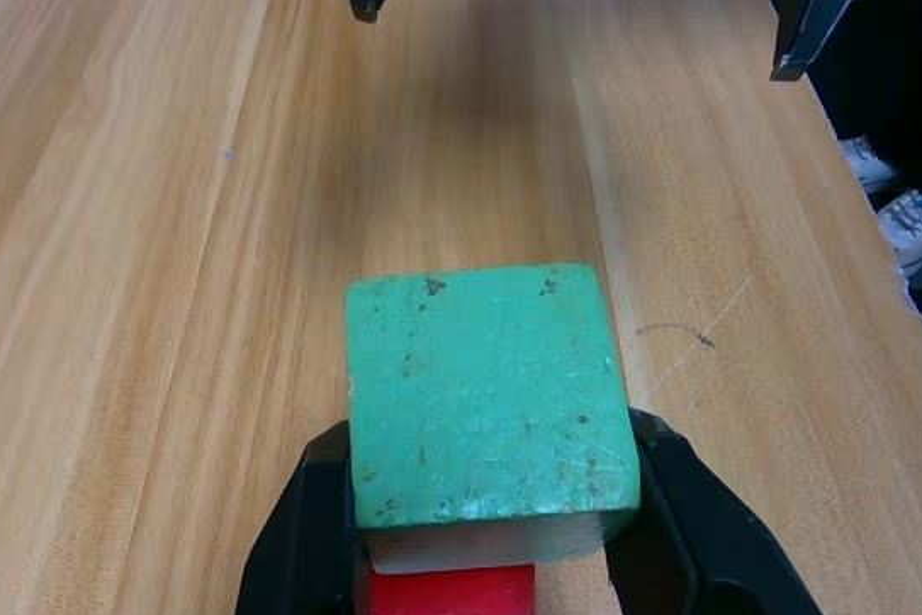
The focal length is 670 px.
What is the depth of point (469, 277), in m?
0.10
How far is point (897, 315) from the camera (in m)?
0.20
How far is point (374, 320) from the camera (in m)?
0.10
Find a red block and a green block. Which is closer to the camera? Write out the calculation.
Red block: at (449, 614), depth ~ 12.6 cm
Green block: at (491, 396), depth ~ 9.6 cm
Comparison: 9.6 < 12.6
Closer: green block
